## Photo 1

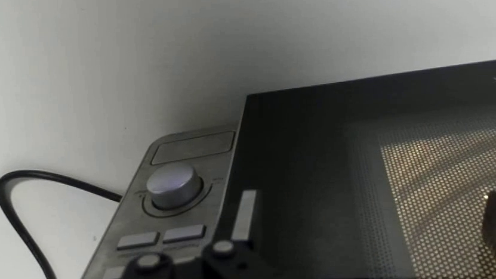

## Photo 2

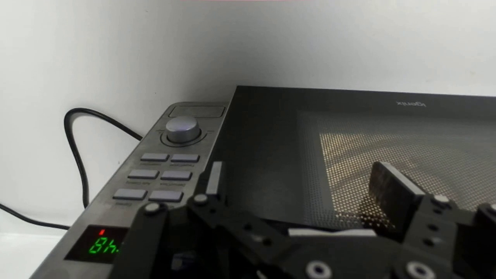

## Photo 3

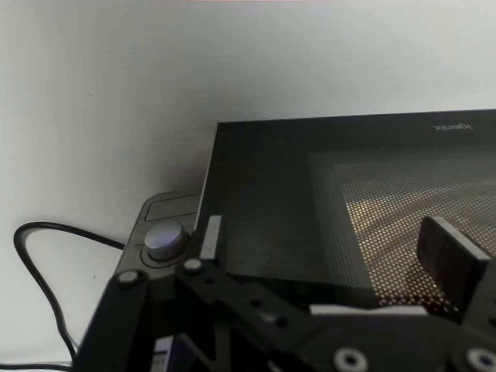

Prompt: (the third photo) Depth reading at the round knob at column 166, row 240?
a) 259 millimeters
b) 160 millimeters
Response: a

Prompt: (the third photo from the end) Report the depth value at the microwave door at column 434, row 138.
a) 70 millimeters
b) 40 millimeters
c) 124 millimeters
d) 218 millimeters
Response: d

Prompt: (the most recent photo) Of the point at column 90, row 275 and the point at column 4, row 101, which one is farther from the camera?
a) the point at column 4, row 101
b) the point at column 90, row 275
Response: b

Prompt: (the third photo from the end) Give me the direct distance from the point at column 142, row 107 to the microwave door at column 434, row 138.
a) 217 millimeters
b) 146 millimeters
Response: a

